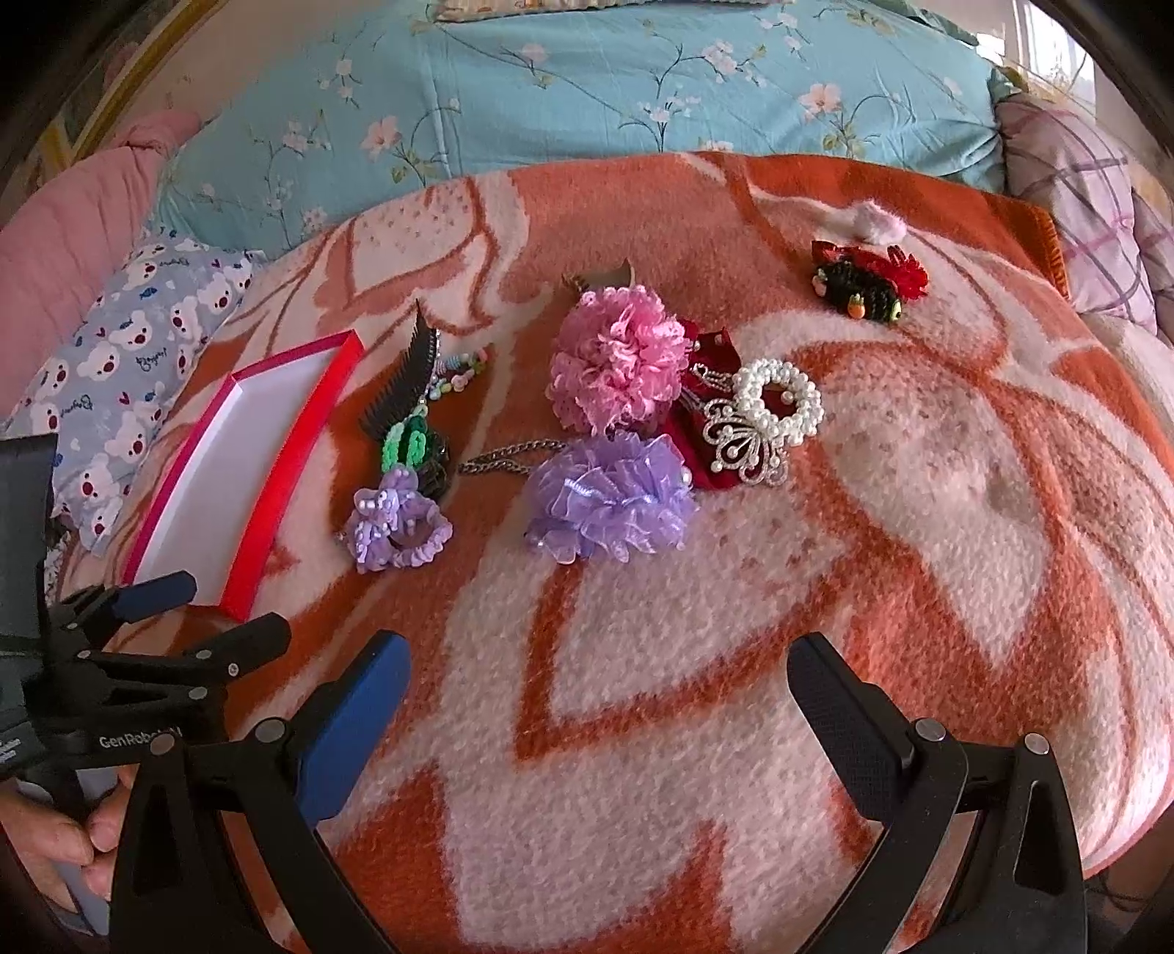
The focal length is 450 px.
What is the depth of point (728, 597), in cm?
16.8
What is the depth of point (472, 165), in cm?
46.2
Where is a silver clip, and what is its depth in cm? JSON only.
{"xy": [740, 443], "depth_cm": 21.4}
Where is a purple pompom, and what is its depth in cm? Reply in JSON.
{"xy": [610, 496], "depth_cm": 17.1}
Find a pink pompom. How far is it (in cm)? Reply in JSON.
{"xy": [621, 360], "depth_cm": 22.4}
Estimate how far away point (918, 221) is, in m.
0.341
